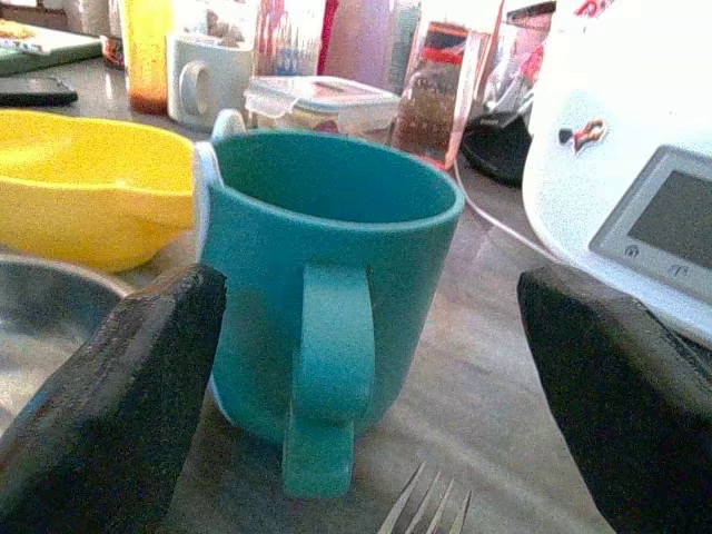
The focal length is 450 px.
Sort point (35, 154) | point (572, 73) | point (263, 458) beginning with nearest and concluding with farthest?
1. point (263, 458)
2. point (35, 154)
3. point (572, 73)

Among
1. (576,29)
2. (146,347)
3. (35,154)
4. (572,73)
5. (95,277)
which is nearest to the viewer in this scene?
(146,347)

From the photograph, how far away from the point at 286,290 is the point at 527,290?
5.7cm

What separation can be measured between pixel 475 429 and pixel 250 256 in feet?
0.386

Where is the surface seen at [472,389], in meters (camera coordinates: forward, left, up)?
(0.195, -0.051, -0.056)

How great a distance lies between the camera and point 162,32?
18.09 inches

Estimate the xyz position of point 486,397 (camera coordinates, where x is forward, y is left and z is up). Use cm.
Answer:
(19.3, -5.7, -5.9)

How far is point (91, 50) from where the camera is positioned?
72.0 centimetres

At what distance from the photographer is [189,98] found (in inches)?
17.94

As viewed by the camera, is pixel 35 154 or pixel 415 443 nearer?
pixel 415 443

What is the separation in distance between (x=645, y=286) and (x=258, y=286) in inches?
8.93

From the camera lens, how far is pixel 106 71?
66.5 cm

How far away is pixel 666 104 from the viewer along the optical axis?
0.926 feet

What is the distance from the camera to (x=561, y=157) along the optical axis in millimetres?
301

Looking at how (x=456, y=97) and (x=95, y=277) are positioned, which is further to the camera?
(x=456, y=97)

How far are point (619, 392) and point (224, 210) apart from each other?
0.091 meters

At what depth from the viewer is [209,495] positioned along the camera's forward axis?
0.134m

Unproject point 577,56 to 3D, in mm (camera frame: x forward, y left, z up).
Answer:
(327, -163, 150)

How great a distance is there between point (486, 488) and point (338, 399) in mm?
93

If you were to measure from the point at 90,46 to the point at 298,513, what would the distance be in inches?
32.38

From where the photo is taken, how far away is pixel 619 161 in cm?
28.0

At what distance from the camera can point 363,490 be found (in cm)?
14.4

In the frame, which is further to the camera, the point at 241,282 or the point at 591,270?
the point at 591,270
